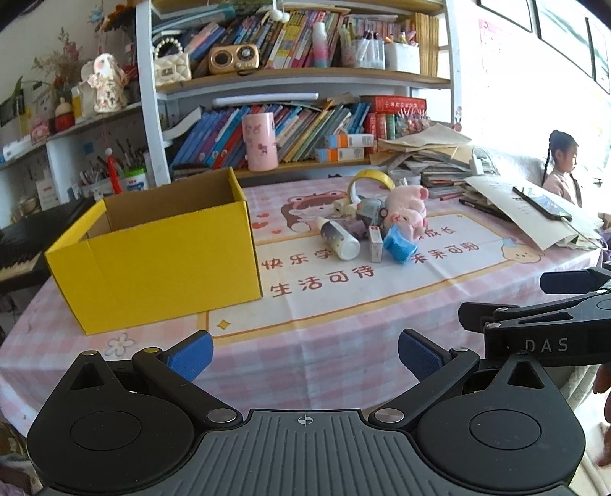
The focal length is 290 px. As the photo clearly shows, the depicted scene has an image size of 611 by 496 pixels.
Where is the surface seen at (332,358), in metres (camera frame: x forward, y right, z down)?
(0.280, 0.025, 0.098)

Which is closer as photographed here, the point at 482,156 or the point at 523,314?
the point at 523,314

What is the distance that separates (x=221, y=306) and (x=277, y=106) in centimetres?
66.4

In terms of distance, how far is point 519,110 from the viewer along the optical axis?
39.48 inches

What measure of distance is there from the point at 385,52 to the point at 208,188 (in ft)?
2.194

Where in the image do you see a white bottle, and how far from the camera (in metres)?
(340, 239), 0.377 metres

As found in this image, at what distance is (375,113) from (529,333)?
0.931 metres

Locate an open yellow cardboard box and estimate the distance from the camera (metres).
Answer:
[160, 252], 0.258 metres

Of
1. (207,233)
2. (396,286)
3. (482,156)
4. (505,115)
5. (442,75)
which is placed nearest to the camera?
(207,233)

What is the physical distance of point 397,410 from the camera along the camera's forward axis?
0.061 meters

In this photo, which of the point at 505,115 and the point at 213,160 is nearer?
the point at 213,160

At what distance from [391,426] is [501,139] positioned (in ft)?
5.170

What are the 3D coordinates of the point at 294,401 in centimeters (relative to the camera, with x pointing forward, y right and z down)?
(30.6, -1.5, 16.2)

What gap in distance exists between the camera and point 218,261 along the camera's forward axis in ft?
0.929

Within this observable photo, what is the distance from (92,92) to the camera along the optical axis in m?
0.467

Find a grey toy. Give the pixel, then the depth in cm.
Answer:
(369,210), 41.3 cm

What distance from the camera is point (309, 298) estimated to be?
0.319m

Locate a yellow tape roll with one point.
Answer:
(370, 181)

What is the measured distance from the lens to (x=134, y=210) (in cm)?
41.1

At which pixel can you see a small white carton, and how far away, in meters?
(375, 244), 0.365 meters

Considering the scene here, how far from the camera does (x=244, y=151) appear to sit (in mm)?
778

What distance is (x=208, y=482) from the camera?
0.039 m

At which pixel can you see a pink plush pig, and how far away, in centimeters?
(407, 210), 39.9 centimeters
